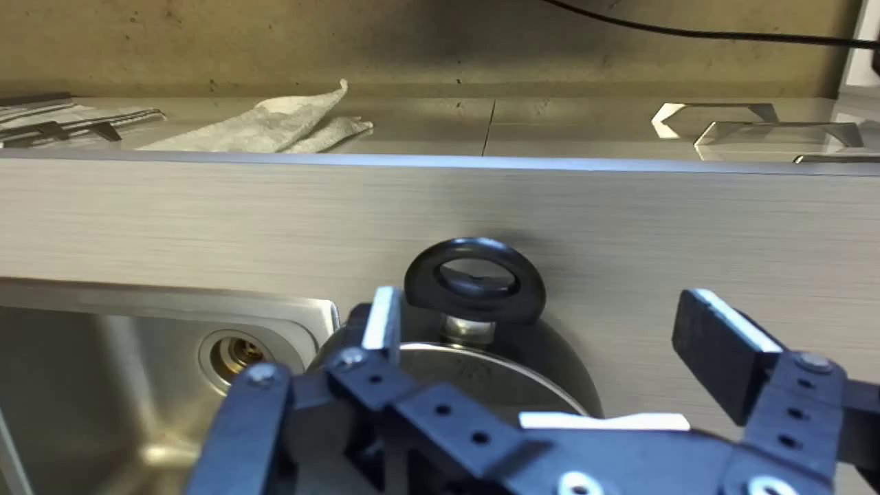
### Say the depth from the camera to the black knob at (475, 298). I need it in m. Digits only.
0.285

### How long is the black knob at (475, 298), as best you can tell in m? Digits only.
0.078

